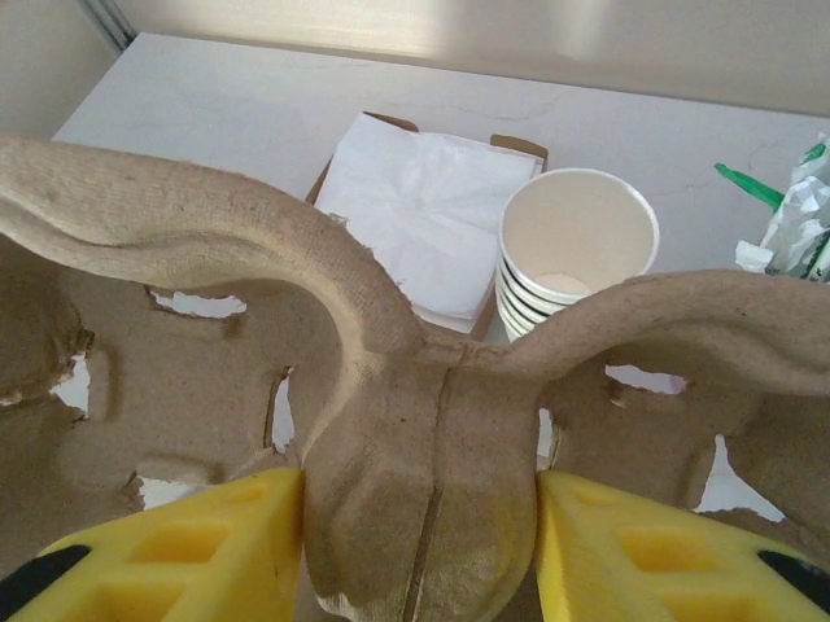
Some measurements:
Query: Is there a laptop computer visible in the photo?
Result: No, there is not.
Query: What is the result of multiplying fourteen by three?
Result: Fourteen multiplied by three equals forty-two.
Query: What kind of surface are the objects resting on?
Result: The objects are resting on a white surface with faint marble-like veining.
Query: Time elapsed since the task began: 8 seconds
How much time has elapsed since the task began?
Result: 8 seconds
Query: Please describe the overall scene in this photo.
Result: Two yellow gripper fingers hold a brown molded-fiber carrier with several openings in it. Behind it, on a pale surface, are a stack of white cups and a box of white napkins. Part of a crumpled white and green wrapper is visible at the right.
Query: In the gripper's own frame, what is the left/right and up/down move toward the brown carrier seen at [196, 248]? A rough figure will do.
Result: 3 centimeters to the left, 5 centimeters up
